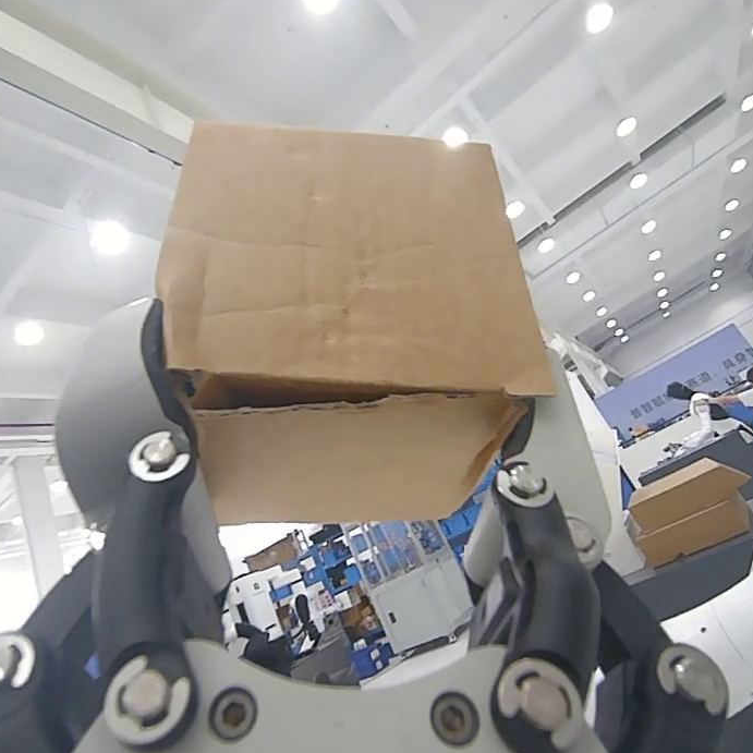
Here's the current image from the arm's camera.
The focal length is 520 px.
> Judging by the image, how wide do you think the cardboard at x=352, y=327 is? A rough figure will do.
about 3in
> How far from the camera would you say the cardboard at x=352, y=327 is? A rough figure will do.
about 4in
